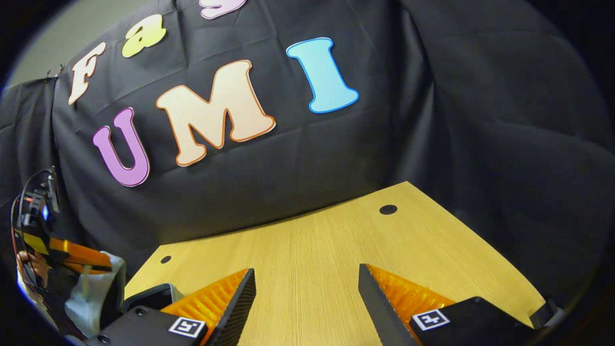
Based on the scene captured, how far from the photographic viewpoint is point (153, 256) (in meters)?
0.682

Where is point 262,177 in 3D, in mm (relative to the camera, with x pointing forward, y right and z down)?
(704, -153, 16)

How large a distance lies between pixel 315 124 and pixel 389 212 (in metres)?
0.397

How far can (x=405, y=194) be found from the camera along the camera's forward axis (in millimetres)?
688

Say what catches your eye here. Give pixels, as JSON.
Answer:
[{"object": "white suitcase", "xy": [91, 297]}]

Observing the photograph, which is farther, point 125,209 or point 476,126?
point 125,209

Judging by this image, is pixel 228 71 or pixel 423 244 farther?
pixel 228 71

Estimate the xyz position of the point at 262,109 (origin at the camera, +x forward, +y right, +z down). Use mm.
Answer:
(650, -144, -236)

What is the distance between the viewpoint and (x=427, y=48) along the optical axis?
57.7 centimetres

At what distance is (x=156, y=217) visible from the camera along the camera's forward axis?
69.4cm

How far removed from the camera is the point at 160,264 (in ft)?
2.042

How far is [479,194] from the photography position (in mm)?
641

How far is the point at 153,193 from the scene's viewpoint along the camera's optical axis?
2.164 feet

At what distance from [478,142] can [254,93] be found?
2.653ft

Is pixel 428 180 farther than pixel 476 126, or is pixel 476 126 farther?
pixel 428 180

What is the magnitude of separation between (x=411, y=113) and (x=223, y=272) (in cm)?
87.8

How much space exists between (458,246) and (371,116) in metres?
0.527

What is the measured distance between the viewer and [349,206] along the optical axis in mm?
732
